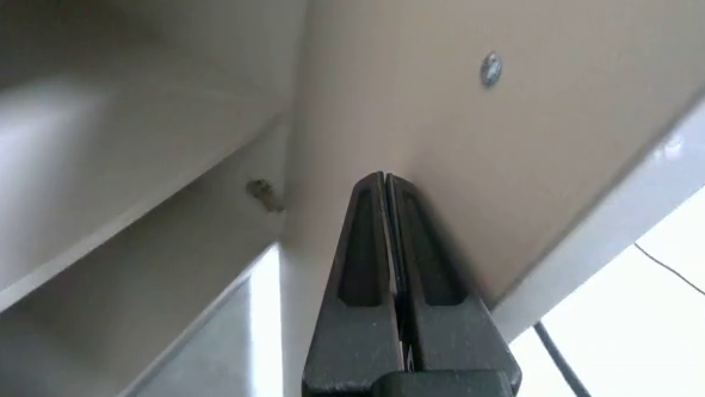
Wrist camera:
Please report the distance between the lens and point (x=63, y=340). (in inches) 19.0 inches.
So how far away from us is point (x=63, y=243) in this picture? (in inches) 12.1 inches.
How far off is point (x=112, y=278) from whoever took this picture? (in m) 0.546 metres.
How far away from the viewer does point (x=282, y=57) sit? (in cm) 44.2 centimetres.
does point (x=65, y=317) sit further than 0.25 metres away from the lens Yes.
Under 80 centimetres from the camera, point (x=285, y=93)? Yes.
